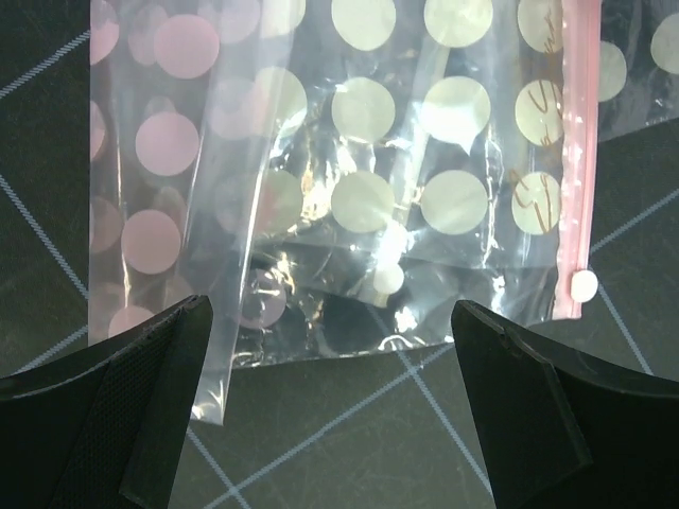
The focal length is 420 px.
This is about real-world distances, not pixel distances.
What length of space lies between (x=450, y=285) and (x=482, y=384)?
0.088m

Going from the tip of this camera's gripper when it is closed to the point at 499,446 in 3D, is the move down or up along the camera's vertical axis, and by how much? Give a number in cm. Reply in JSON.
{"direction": "down", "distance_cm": 3.1}

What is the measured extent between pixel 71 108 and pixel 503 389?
0.208 meters

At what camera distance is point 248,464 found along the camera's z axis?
0.679 feet

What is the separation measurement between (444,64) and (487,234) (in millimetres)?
80

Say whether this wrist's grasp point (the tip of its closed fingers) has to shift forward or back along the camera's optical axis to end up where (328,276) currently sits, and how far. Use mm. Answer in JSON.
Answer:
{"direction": "forward", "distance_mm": 49}

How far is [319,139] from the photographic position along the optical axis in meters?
0.181

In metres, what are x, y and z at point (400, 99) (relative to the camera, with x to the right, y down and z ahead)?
(0.027, -0.070, 0.185)

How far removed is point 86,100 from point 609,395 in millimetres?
219

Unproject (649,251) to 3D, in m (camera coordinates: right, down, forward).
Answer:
(0.158, -0.003, 0.210)

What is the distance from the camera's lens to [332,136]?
0.598 ft

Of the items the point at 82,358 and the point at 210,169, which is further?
the point at 210,169

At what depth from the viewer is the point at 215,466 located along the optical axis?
206 mm

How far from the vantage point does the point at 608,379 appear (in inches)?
2.94

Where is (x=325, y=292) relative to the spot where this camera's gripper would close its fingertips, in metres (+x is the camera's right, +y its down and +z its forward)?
(-0.004, -0.001, 0.051)

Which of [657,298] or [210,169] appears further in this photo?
[657,298]

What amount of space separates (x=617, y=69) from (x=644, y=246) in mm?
88

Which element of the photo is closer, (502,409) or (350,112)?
(502,409)

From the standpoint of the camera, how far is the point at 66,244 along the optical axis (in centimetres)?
19.2

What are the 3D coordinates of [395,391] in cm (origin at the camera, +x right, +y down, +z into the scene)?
(2.7, 6.8, 20.8)

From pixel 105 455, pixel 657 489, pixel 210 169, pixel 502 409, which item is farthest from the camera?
pixel 210 169

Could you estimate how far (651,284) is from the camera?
212 millimetres

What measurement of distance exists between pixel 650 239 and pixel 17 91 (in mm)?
310

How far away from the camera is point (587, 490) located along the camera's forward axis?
0.074m

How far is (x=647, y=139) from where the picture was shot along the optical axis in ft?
0.670

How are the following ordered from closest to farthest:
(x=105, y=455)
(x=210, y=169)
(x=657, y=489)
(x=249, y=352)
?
(x=657, y=489)
(x=105, y=455)
(x=210, y=169)
(x=249, y=352)

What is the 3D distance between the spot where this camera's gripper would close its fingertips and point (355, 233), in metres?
0.051
